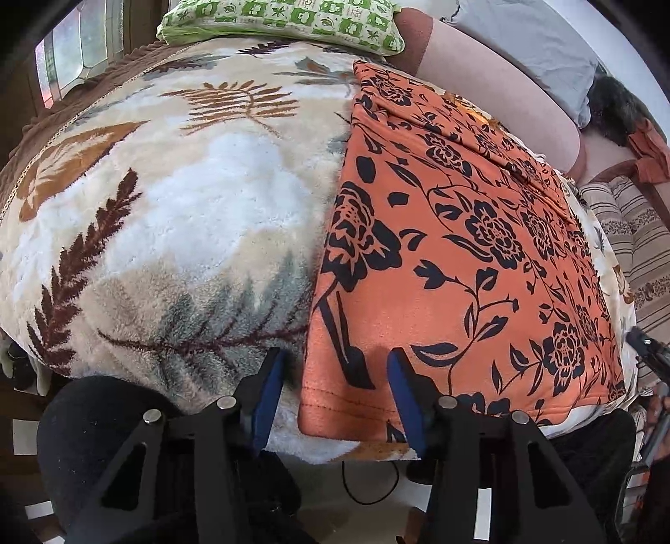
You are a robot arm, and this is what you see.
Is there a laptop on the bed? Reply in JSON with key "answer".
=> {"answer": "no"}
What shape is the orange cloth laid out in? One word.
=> Rectangular
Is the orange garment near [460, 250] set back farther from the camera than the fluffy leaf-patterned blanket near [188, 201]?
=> yes
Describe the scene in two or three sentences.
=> A bed is covered with a fluffy cream blanket printed with brown and grey leaves, and an orange cloth with a black floral pattern is spread on top of it. A green and white patterned pillow lies at the far end, with more cushions to the right. Black gripper fingers with blue inner pads are visible in the foreground.
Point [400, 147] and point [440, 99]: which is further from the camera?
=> point [440, 99]
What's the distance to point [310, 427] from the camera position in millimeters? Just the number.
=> 105
